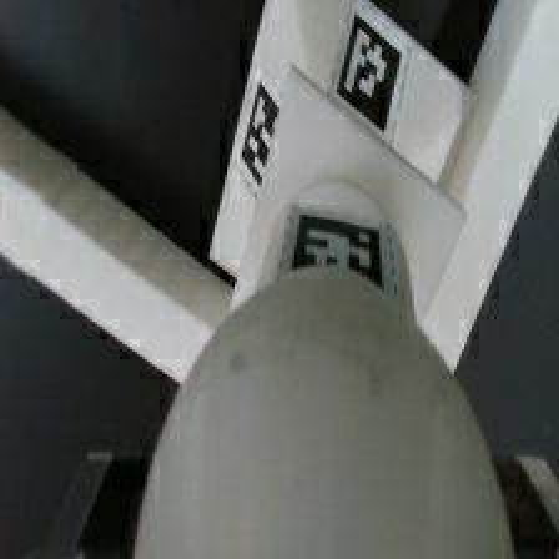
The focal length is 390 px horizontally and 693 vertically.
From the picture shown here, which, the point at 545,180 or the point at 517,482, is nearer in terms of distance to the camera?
the point at 517,482

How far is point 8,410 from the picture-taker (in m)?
0.220

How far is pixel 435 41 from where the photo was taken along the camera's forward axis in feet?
0.534

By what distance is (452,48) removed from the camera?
0.535 feet

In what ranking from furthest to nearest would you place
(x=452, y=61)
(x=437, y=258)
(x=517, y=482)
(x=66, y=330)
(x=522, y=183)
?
(x=66, y=330), (x=452, y=61), (x=522, y=183), (x=437, y=258), (x=517, y=482)

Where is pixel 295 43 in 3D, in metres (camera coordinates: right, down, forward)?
(0.005, -0.050, 0.151)

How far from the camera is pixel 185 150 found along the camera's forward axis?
0.180 meters

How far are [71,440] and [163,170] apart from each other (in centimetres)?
10.8

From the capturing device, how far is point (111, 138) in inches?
7.13

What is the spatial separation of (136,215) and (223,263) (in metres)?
0.041

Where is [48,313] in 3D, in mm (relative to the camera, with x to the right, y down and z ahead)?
(-121, 11, 204)

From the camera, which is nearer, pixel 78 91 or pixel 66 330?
pixel 78 91

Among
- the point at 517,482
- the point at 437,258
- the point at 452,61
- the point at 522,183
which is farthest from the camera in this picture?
the point at 452,61

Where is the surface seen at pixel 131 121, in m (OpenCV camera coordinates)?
(-0.069, -0.039, 0.178)

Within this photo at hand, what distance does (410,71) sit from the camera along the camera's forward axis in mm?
154

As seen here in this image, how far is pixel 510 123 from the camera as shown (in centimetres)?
14.0

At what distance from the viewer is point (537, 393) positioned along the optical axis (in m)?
0.195

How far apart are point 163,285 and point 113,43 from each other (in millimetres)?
64

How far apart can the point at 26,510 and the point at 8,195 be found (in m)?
0.130

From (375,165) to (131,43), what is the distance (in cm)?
11.6

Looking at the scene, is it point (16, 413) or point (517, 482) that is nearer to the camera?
point (517, 482)

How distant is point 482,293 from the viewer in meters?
0.154
